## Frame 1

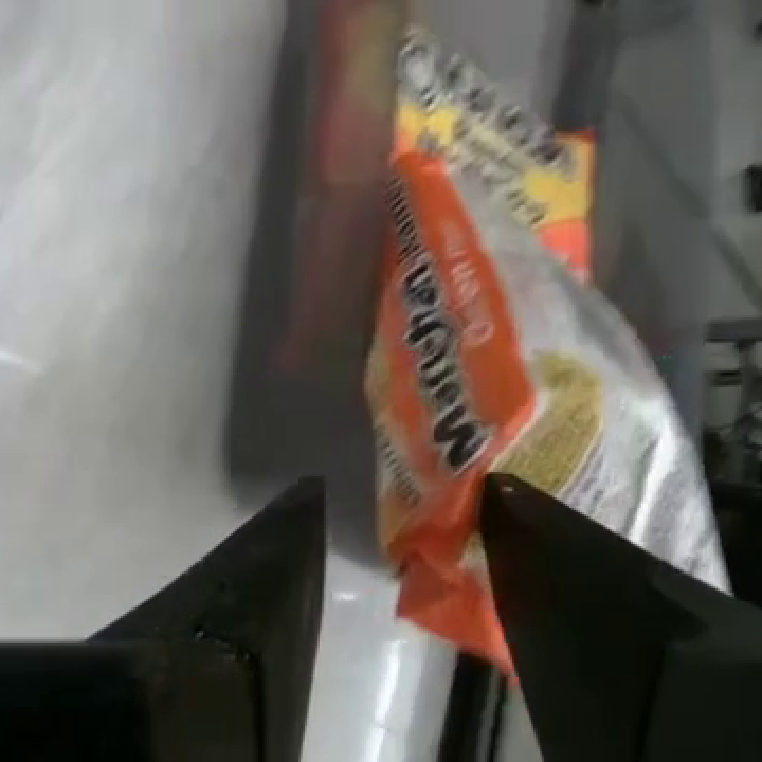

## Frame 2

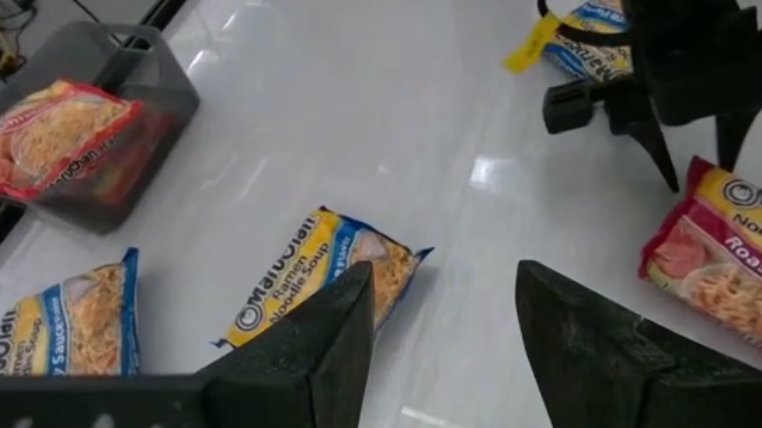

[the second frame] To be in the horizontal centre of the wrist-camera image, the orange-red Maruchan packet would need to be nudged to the left.
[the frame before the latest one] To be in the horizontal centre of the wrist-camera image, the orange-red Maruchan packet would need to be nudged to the left.
